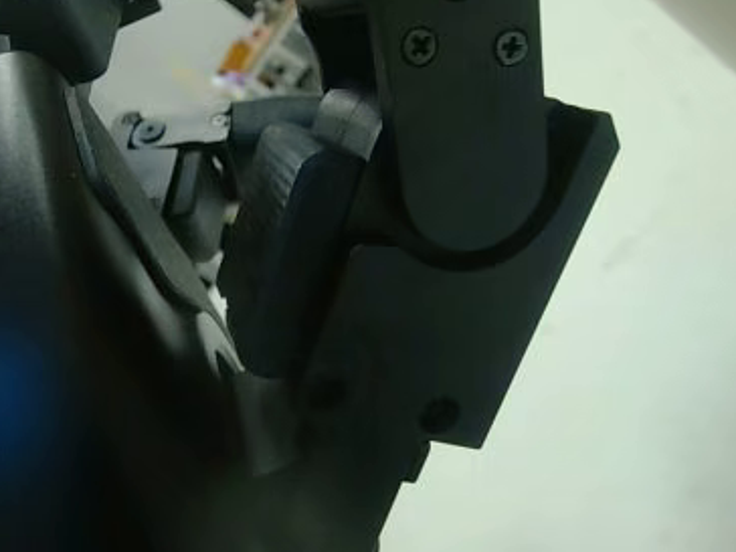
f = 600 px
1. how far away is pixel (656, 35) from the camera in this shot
roughly 0.277 m
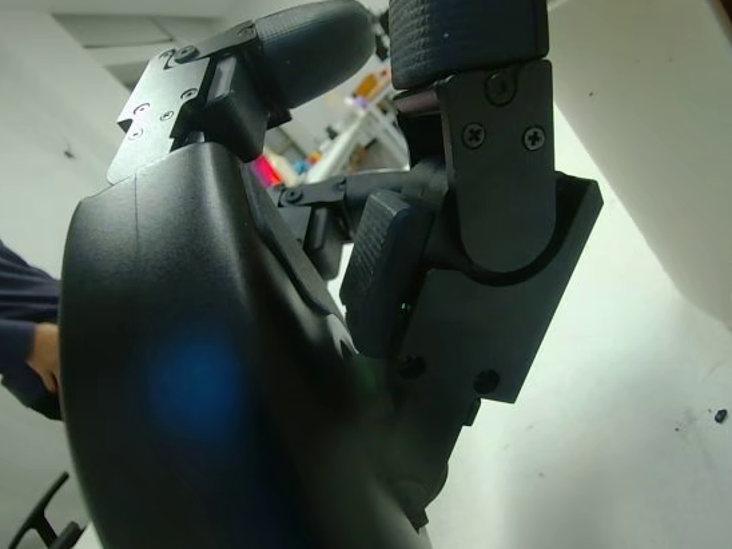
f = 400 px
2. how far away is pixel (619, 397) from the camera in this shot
roughly 0.150 m
